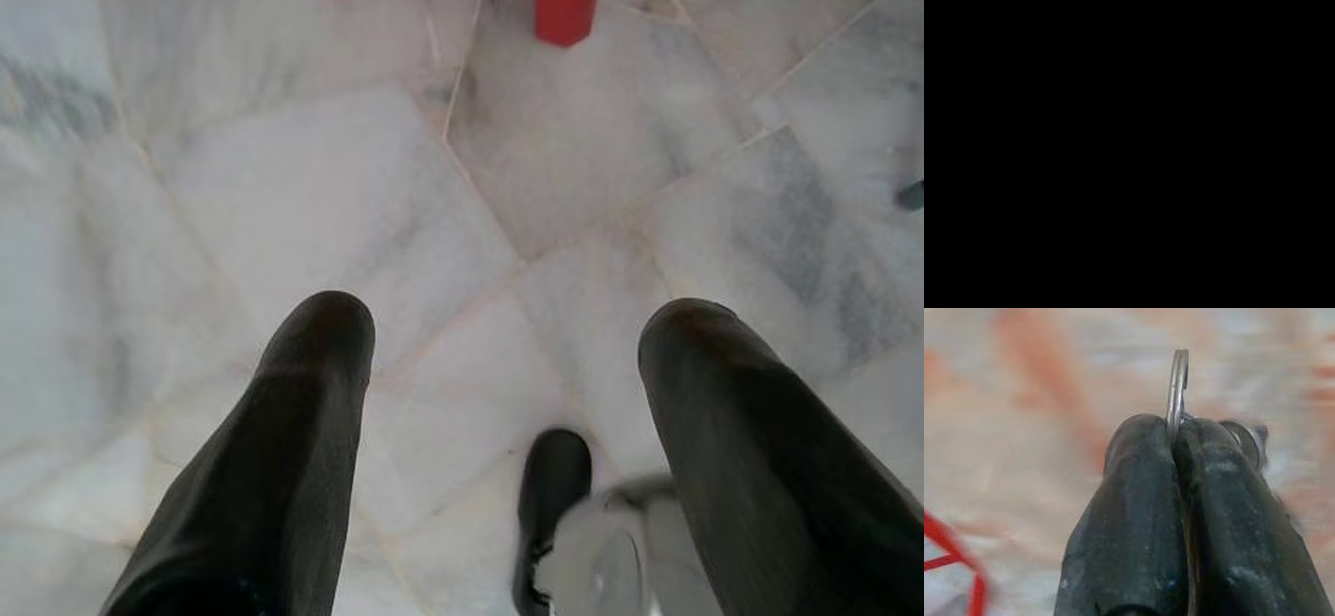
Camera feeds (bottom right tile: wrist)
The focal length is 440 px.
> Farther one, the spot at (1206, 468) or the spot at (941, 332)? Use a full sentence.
In terms of distance to the camera, between the spot at (1206, 468) and the spot at (941, 332) the larger belongs to the spot at (941, 332).
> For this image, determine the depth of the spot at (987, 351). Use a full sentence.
From where the picture was taken, the spot at (987, 351) is about 242 mm away.
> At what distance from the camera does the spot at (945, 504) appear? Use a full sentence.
Relative to the camera, the spot at (945, 504) sits at a depth of 321 mm.
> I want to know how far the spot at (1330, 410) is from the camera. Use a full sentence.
From the lens, the spot at (1330, 410) is about 272 mm away.
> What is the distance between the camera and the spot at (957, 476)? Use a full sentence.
The spot at (957, 476) sits 303 mm from the camera.
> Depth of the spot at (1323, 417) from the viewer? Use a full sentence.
The depth of the spot at (1323, 417) is 275 mm.
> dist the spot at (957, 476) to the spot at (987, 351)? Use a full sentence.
Taking depth into account, the spot at (957, 476) and the spot at (987, 351) are 102 mm apart.
